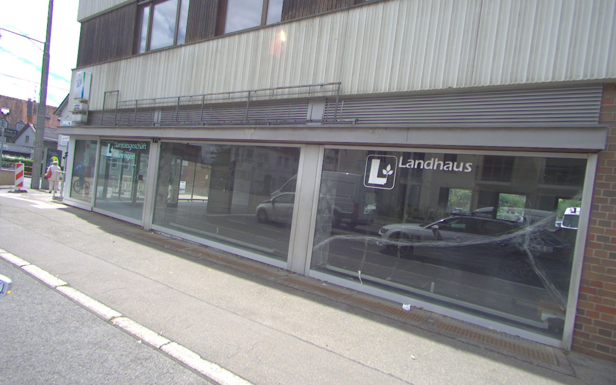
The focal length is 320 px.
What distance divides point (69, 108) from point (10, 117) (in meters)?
32.1

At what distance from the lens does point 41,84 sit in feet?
63.1

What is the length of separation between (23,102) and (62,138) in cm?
3578

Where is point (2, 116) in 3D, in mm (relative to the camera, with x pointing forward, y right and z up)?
(59875, -58048, 15299)

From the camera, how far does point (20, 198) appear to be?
38.6 feet

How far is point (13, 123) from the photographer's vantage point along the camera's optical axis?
198 ft

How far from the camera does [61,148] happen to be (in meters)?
42.1

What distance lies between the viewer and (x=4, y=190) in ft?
53.9

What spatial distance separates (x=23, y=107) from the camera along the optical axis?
209 feet

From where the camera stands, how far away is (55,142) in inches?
1673

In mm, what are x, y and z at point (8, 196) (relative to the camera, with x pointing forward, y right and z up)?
(12327, -11711, 159)

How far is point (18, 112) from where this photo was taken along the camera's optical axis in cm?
6246

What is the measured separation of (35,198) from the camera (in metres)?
12.2

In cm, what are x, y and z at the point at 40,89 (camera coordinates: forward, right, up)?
(1926, -1635, 654)

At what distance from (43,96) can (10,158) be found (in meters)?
21.4
